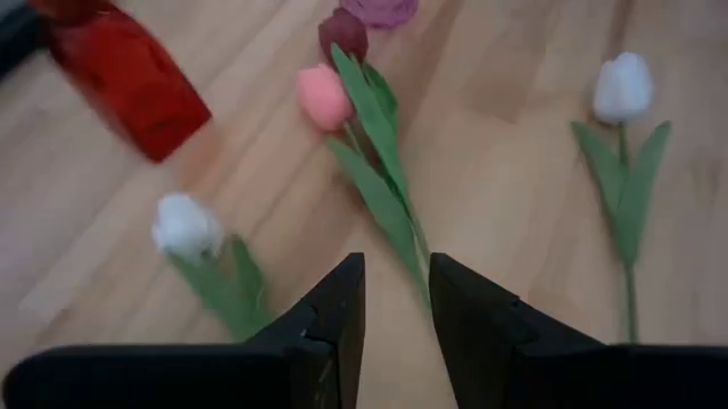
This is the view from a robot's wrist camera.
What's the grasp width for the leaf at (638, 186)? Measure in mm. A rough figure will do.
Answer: roughly 18 mm
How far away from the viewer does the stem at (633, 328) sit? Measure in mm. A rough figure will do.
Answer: It's roughly 207 mm from the lens.
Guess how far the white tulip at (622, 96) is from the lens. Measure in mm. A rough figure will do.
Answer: The white tulip at (622, 96) sits about 249 mm away.
